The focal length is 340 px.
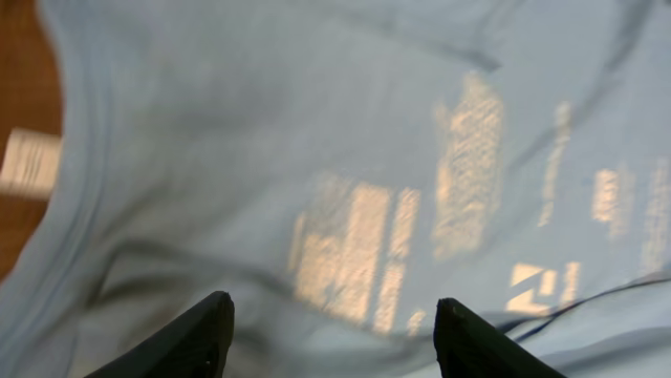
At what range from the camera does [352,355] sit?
0.22 meters

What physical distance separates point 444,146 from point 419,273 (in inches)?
3.54

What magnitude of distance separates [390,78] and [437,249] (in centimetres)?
12.2

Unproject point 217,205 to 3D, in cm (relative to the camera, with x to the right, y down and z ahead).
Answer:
(-7.0, 0.9, 20.0)

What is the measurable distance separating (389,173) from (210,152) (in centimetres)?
11.4

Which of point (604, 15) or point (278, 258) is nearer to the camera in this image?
point (278, 258)

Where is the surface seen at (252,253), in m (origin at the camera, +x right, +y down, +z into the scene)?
(-0.051, 0.038, 0.206)

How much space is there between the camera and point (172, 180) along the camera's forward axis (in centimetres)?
19.3

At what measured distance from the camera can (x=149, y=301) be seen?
191 millimetres

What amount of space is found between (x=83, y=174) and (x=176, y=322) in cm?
15.4

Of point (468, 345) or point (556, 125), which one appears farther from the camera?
point (556, 125)

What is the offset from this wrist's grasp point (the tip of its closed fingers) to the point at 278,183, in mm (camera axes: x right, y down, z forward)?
(-35, -38, 114)

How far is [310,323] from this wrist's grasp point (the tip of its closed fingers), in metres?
0.13

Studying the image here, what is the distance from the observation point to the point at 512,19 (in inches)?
9.96

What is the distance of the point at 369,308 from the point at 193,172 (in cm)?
14.0

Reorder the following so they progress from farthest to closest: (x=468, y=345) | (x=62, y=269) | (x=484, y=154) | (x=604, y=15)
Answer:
(x=604, y=15)
(x=484, y=154)
(x=62, y=269)
(x=468, y=345)

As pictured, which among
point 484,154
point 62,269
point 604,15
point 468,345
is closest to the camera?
point 468,345

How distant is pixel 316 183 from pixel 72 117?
0.450 ft

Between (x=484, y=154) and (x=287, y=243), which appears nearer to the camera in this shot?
(x=287, y=243)

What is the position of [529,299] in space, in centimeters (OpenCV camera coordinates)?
(14.9, 8.5, 26.1)

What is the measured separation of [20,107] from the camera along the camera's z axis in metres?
0.17

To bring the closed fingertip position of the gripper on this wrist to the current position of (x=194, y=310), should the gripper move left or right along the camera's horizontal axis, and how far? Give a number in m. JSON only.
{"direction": "left", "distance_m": 0.032}

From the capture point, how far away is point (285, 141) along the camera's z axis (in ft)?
0.69

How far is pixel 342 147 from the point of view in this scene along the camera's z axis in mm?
220

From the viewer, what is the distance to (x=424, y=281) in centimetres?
23.6

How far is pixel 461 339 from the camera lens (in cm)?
7.6

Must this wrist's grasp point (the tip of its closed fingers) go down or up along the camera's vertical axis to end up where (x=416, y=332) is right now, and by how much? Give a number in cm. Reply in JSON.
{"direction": "down", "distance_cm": 6.5}
